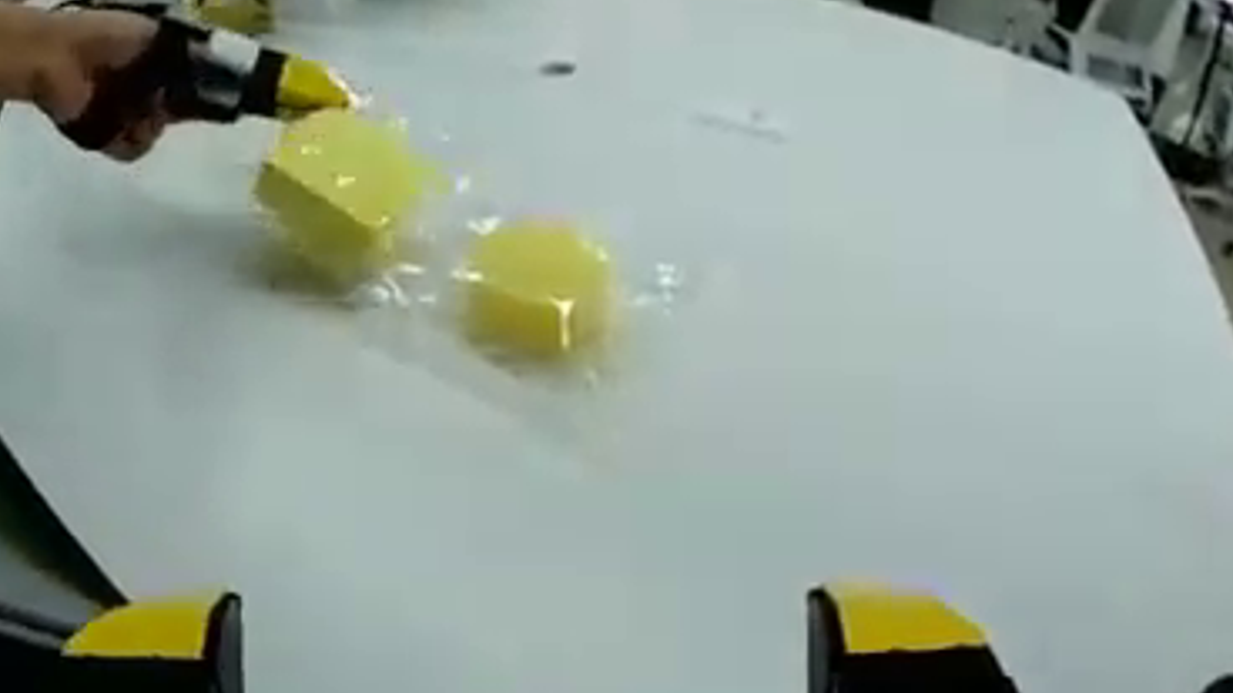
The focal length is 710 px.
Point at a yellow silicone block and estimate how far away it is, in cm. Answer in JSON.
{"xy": [541, 282], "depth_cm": 35.6}
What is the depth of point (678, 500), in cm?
29.2
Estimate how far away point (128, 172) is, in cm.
55.8
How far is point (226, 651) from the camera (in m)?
0.089
